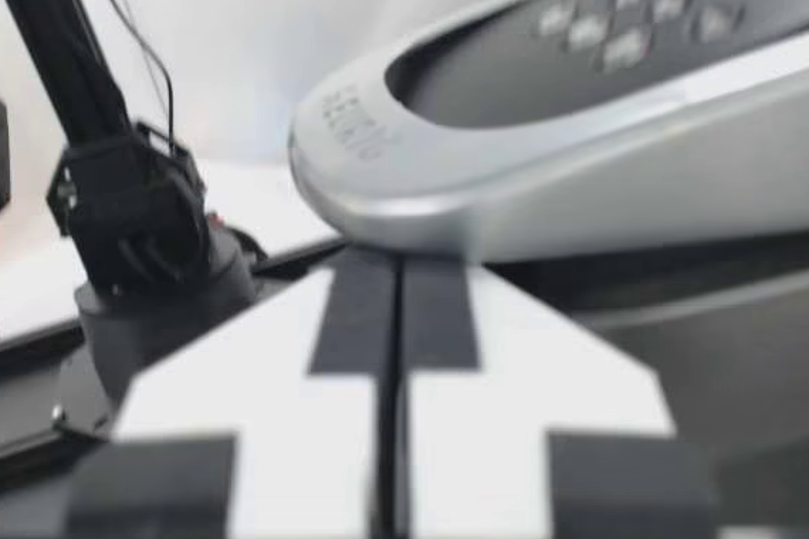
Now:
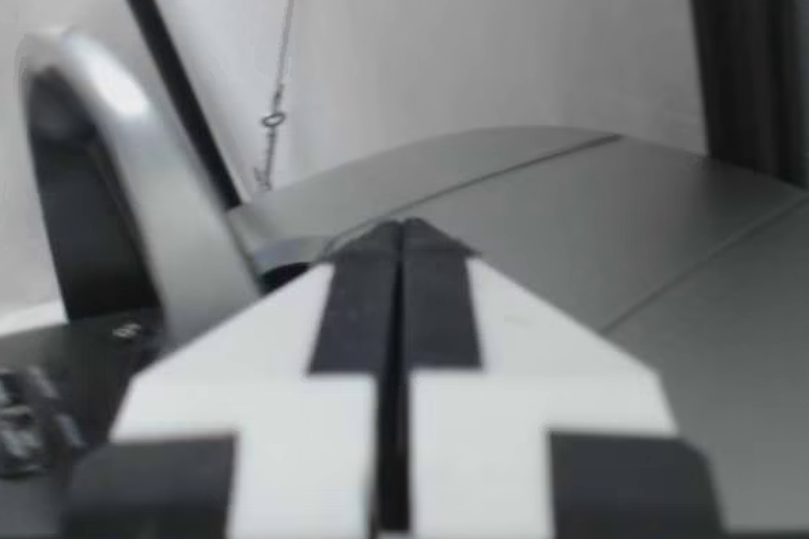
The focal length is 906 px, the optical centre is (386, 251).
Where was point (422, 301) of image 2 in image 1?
on the gripper
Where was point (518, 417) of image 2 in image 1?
on the gripper
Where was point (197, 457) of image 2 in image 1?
on the gripper
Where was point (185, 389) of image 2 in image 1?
on the gripper
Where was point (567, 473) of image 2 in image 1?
on the gripper
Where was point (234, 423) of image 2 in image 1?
on the gripper
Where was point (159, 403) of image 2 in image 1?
on the gripper
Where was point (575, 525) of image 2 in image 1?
on the gripper
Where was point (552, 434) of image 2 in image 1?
on the gripper
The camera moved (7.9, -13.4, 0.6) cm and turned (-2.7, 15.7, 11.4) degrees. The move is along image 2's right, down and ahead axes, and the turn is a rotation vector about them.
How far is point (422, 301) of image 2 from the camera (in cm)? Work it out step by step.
Same point in image 1: it moves with the camera, so can't triangulate
Estimated depth ~ 8.7 cm
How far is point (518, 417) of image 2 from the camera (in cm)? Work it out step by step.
Same point in image 1: it moves with the camera, so can't triangulate
Estimated depth ~ 6.6 cm
